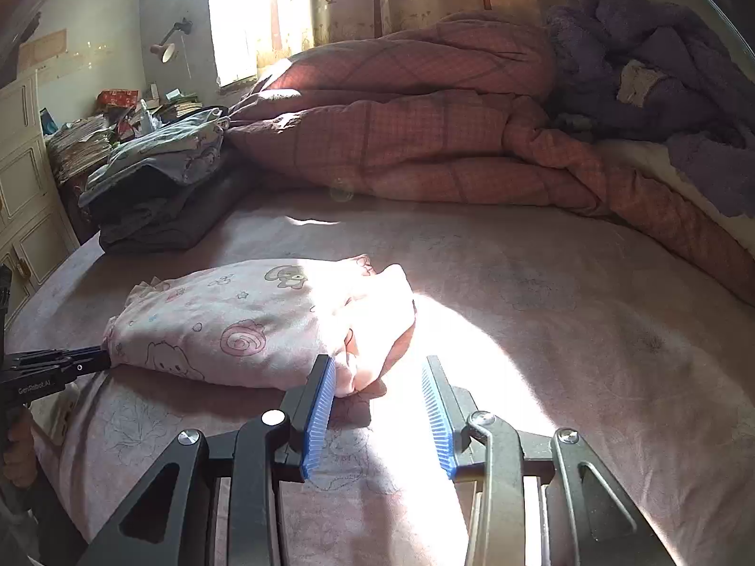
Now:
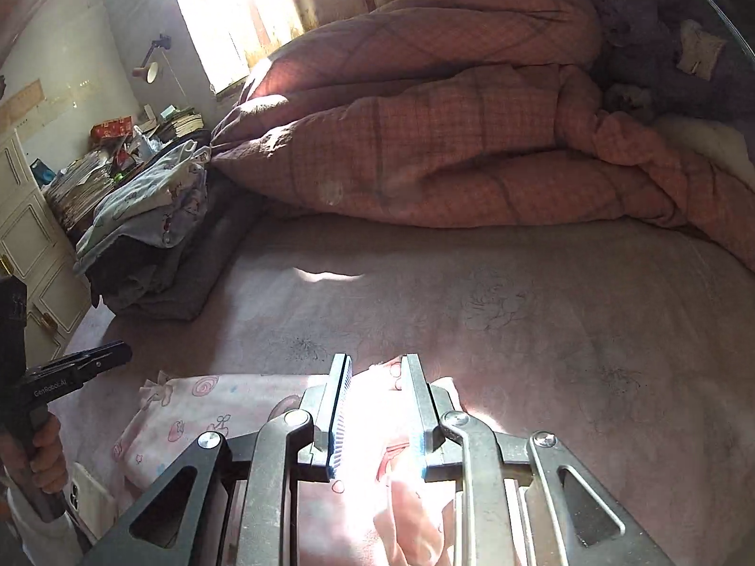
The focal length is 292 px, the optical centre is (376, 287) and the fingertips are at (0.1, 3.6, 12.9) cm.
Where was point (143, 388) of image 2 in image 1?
[136, 287]
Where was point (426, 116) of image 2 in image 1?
[404, 119]
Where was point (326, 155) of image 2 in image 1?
[325, 137]
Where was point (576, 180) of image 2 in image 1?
[513, 175]
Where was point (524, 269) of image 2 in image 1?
[463, 225]
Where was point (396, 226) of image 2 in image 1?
[370, 196]
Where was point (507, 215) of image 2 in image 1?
[455, 195]
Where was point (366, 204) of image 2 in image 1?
[350, 174]
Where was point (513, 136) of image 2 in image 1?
[467, 140]
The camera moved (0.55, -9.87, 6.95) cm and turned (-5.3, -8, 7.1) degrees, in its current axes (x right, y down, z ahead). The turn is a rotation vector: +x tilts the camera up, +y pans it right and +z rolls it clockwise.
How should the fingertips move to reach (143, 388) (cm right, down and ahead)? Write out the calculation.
Same point in image 1: (136, 287)
Lens distortion: too large to triangulate
Estimated depth ≈ 21.7 cm
Right of the camera ≈ -24.2 cm
Down from the camera ≈ 10.5 cm
Offset = (right, down, depth) - fingertips = (-24.2, 10.5, 21.7) - (0.1, 3.6, 12.9) = (-24.3, 6.9, 8.8) cm
If I closed now, would that point be between the fingertips? no
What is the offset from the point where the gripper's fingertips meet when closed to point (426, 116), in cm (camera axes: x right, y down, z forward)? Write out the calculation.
Same point in image 1: (404, 119)
Lens distortion: too large to triangulate
Estimated depth ≈ 25.5 cm
Right of the camera ≈ 5.1 cm
Down from the camera ≈ -17.3 cm
Offset = (right, down, depth) - fingertips = (5.1, -17.3, 25.5) - (0.1, 3.6, 12.9) = (5.0, -20.9, 12.6) cm
If I closed now, would that point be between the fingertips? no
